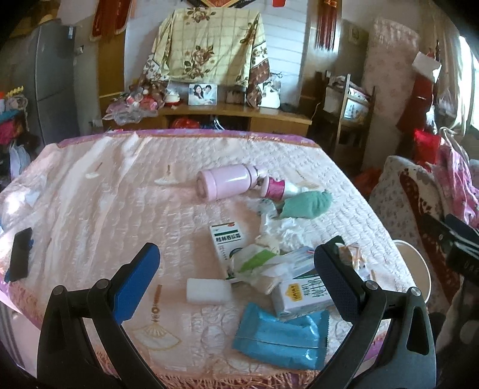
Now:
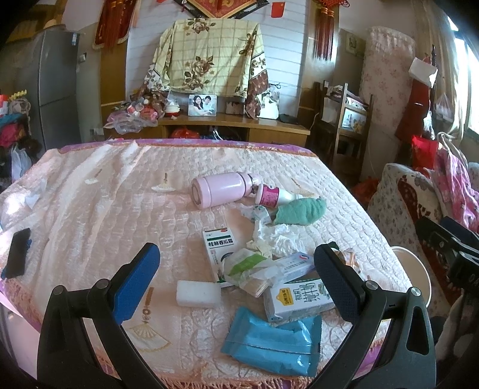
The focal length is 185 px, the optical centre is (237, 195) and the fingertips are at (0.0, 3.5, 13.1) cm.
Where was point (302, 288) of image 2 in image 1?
[310, 283]
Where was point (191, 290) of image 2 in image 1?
[201, 287]
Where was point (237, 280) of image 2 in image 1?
[248, 277]
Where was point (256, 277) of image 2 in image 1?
[267, 275]
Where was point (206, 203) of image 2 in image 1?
[211, 196]
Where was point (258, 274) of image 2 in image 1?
[268, 272]
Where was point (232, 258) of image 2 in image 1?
[242, 255]
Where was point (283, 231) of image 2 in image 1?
[290, 225]
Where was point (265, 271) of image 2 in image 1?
[276, 268]
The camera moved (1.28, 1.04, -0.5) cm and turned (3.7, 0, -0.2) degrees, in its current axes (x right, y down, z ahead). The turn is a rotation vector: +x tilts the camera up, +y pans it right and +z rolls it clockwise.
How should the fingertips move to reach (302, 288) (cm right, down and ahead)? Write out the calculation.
Same point in image 1: (310, 283)
Lens distortion: too large to triangulate
Depth ≈ 22.1 cm
Right of the camera ≈ 9.0 cm
Down from the camera ≈ 12.9 cm
From the fingertips = (right, down, depth) - fingertips = (9.0, 12.9, 22.1) - (0.0, 3.5, 13.1) = (9.0, 9.4, 9.0) cm
Between the fingers? no
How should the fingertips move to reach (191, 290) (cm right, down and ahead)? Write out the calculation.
Same point in image 1: (201, 287)
Lens distortion: too large to triangulate
Depth ≈ 20.8 cm
Right of the camera ≈ -5.8 cm
Down from the camera ≈ 12.1 cm
From the fingertips = (right, down, depth) - fingertips = (-5.8, 12.1, 20.8) - (0.0, 3.5, 13.1) = (-5.8, 8.6, 7.7) cm
Between the fingers? no
